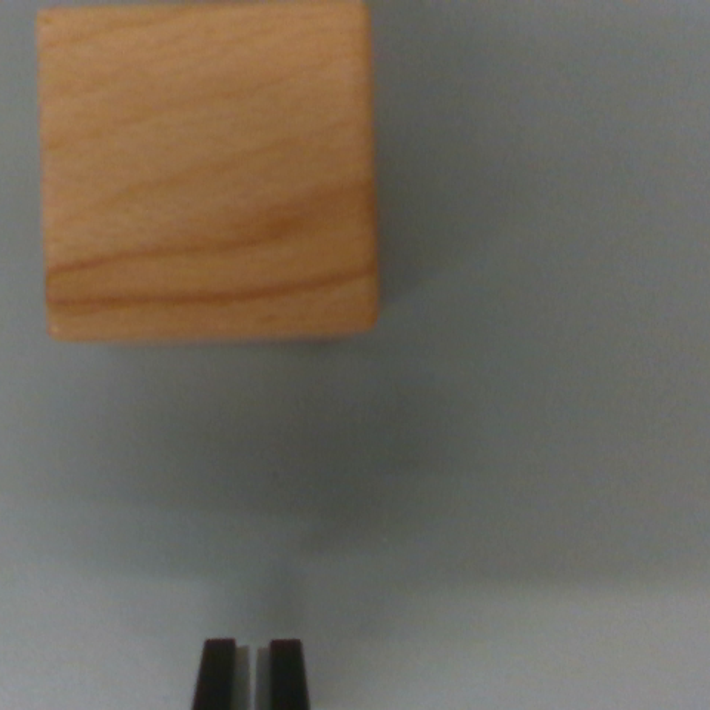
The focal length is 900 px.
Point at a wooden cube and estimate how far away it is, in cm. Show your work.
Position in the image: (209, 144)
Edge pixels: (43, 176), (372, 166)
Apparent size = √((372 − 43)² + (176 − 166)²) = 329 px
Actual size ≈ 4.3 cm
Distance from the camera = focal length × actual size / apparent size = 900 × 4.3 / 329 = 11.8 cm
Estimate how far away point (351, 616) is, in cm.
16.3
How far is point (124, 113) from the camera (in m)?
0.119
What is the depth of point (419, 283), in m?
0.162
